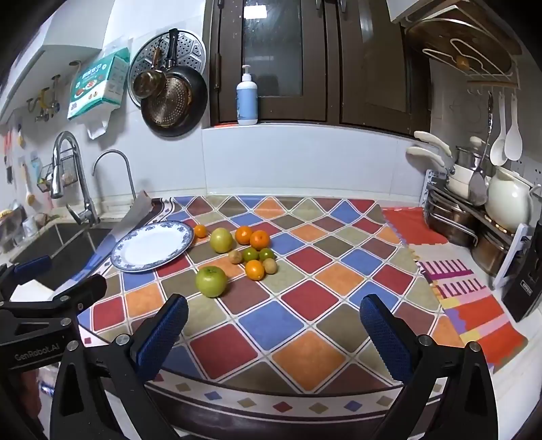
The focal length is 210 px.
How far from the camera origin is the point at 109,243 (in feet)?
1.50

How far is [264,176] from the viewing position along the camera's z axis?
23.83 inches

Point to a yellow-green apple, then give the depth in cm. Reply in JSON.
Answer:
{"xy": [221, 240], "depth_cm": 41.1}

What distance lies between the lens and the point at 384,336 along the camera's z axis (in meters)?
0.08

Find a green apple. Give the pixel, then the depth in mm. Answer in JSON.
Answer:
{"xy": [211, 281], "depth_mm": 300}

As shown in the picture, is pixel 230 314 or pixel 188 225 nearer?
pixel 230 314

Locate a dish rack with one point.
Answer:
[481, 217]

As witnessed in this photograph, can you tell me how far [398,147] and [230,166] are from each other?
0.53 meters

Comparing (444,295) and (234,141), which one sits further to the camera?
(234,141)

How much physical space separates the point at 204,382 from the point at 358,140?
25.66 inches

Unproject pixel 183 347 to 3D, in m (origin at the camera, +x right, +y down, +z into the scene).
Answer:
(-0.121, 0.153, 0.229)

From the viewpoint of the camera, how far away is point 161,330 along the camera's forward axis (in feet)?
0.24

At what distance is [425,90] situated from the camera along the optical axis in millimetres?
461

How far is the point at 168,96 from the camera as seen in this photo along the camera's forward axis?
441mm

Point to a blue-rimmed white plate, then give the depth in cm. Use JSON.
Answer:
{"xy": [153, 246], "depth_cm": 43.8}

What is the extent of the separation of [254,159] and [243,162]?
0.04 m

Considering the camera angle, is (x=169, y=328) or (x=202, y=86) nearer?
(x=169, y=328)

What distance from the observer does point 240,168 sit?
1.951 ft

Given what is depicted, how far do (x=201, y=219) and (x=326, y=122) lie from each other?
48.2 centimetres

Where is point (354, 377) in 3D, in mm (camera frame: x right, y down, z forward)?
(97, 172, 192)

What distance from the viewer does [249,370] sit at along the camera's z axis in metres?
0.21
